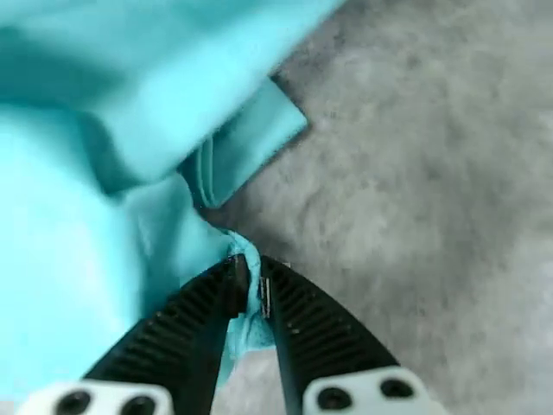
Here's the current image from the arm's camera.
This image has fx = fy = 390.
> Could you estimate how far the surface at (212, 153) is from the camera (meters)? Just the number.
0.143
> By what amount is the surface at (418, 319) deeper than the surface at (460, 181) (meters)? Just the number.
0.023
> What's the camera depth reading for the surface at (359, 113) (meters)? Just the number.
0.141
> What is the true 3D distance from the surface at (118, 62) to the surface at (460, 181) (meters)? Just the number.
0.129
